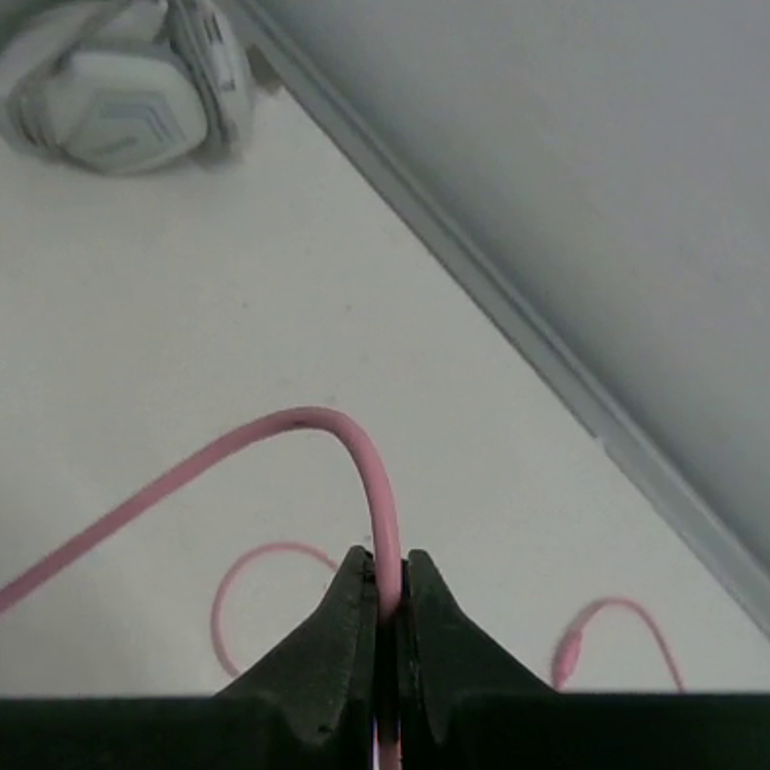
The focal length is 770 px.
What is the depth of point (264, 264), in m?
0.602
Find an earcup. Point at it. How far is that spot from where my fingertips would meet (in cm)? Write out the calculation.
Where the fingertips would meet: pixel (386, 568), depth ≈ 14.9 cm
Earcup: pixel (124, 110), depth ≈ 52.6 cm
Ahead = object depth − fingertip depth = 52.6 − 14.9 = 37.7 cm
Right of the fingertips ≈ -18.6 cm
Down from the fingertips ≈ -25.5 cm
Straight-line distance = √(ahead² + right² + down²) = √(37.7² + (-18.6)² + (-25.5)²) = 49.2 cm
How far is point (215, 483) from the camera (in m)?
0.526
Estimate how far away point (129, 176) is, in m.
0.598
